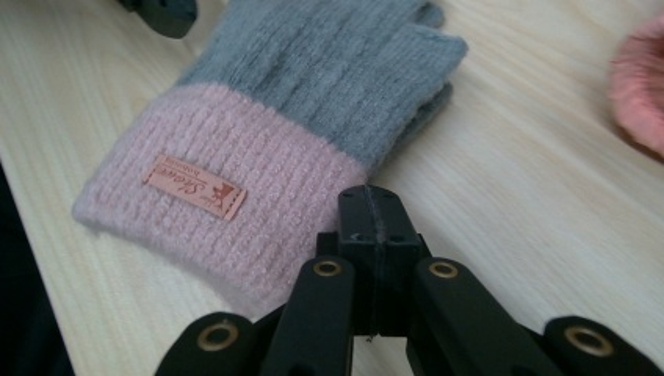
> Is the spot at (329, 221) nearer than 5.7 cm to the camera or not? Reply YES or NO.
NO.
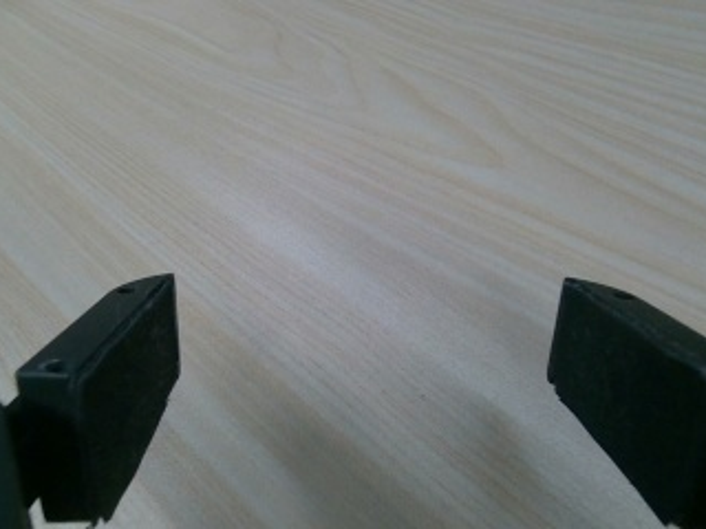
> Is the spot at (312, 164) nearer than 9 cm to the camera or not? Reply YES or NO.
NO.
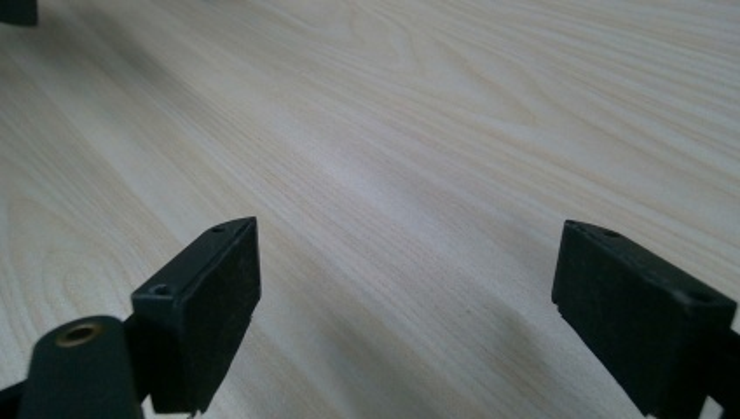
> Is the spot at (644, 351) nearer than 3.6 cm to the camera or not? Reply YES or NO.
NO.
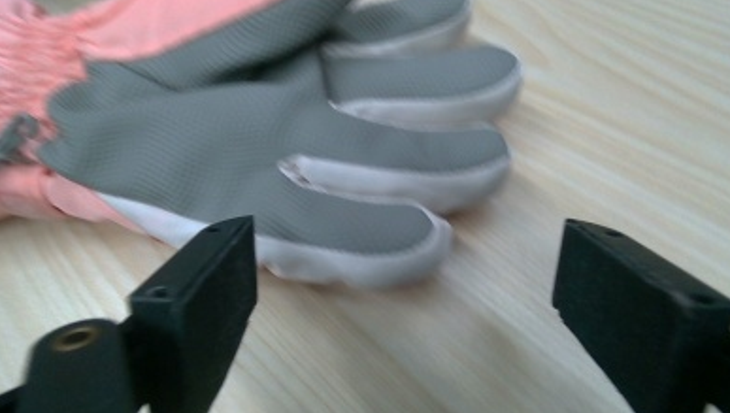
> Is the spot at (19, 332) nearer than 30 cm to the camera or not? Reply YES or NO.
YES.
